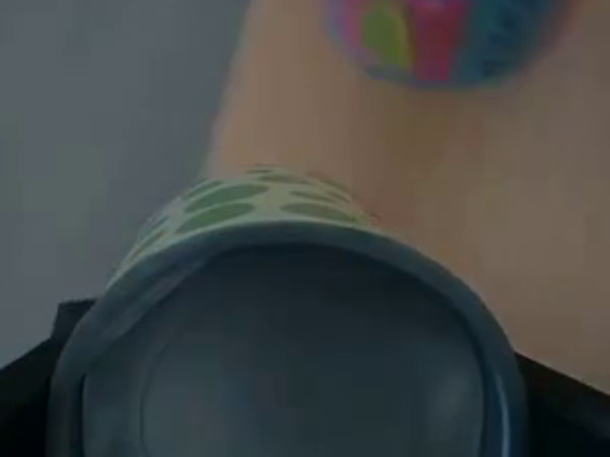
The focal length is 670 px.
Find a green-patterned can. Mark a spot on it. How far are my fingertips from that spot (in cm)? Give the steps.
Where the fingertips would meet: pixel (286, 374), depth ≈ 11.0 cm
Green-patterned can: pixel (287, 425), depth ≈ 9.0 cm
Ahead = object depth - fingertip depth = 9.0 - 11.0 = -2.0 cm
Right of the fingertips ≈ -0.2 cm
Down from the fingertips ≈ 0.4 cm
Total distance = √(ahead² + right² + down²) = √((-2.0)² + (-0.2)² + 0.4²) = 2.0 cm
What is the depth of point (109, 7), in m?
1.289
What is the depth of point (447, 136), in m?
0.151
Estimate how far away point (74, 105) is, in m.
1.279
